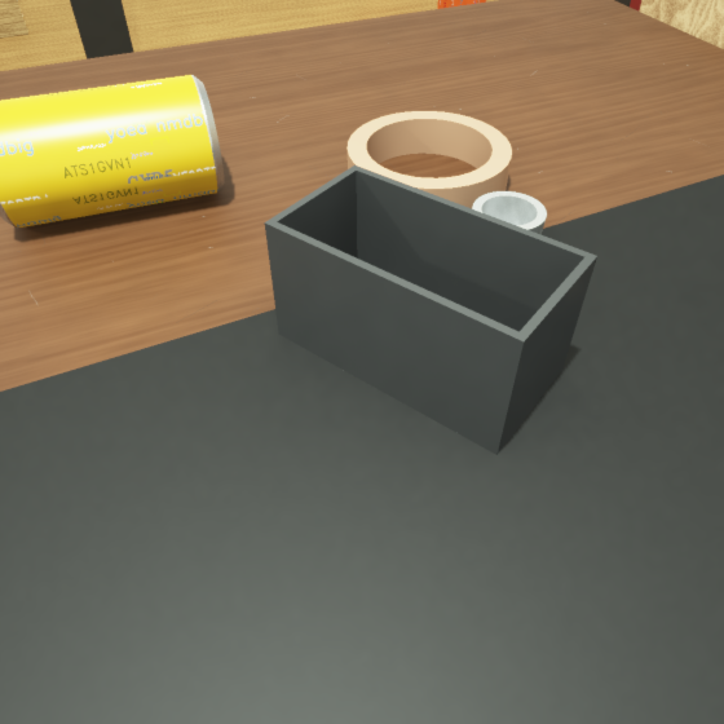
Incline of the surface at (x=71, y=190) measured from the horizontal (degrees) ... 84
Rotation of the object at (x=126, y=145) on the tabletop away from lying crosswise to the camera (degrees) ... 19
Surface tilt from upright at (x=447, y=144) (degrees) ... 0
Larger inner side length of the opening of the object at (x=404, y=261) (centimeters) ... 10.9
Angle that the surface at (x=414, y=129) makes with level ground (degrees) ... 90
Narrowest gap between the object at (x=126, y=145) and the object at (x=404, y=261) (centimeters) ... 10.0
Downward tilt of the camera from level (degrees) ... 45
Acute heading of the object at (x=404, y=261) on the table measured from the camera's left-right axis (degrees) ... 37
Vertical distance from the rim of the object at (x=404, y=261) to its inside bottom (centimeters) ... 5.8
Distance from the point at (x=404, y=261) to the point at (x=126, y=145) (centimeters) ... 16.3
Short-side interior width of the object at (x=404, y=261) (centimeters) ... 5.3
